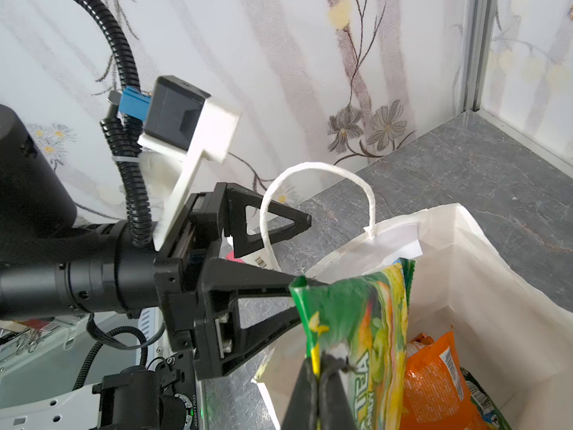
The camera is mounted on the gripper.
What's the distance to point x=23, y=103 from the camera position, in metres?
That's 0.425m.

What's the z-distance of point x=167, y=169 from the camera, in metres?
I'd estimate 0.180m.

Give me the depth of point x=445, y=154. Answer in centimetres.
54.4cm or so.

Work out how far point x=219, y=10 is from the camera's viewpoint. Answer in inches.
About 16.0in from the camera.

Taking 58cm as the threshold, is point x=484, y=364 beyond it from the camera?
No

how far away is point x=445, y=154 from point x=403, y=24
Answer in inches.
Straight line: 9.7in.

